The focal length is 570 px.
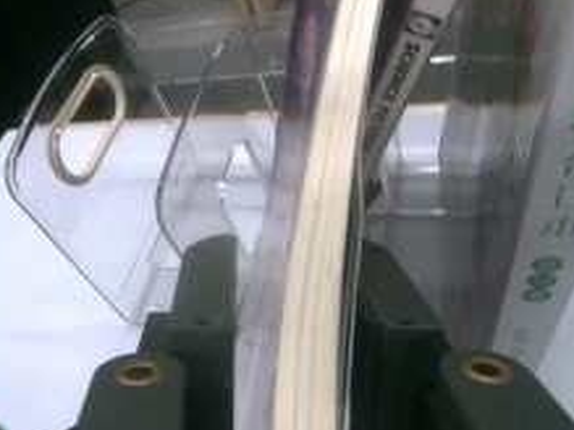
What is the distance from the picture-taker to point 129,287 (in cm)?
37.0

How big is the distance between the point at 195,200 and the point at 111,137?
92mm

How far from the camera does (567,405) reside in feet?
0.90

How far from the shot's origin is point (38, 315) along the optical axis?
1.296ft

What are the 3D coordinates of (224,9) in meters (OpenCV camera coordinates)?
(-0.217, -0.697, 1.955)

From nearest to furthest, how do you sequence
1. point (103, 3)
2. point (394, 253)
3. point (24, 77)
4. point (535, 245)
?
point (535, 245) < point (394, 253) < point (103, 3) < point (24, 77)

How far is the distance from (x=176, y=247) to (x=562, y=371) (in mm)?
196

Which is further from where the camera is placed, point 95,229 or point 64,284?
point 64,284

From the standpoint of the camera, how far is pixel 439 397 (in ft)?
0.23

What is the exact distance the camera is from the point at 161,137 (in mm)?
473

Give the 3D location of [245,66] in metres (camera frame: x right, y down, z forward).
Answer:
(-0.026, -0.089, 0.346)

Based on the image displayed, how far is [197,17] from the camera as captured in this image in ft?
6.46

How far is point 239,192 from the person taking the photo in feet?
1.35

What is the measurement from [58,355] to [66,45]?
1323mm

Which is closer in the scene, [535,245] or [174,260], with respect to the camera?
[535,245]

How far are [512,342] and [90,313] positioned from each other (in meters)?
0.29

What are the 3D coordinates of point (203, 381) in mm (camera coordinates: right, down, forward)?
(-11, 22, 74)

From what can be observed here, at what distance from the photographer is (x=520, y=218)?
5.34 inches

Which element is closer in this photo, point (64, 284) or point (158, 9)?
point (64, 284)

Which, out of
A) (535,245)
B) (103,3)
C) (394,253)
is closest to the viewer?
(535,245)

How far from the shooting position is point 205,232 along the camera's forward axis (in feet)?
0.98

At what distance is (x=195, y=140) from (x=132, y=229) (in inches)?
4.24

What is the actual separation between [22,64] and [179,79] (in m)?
1.37
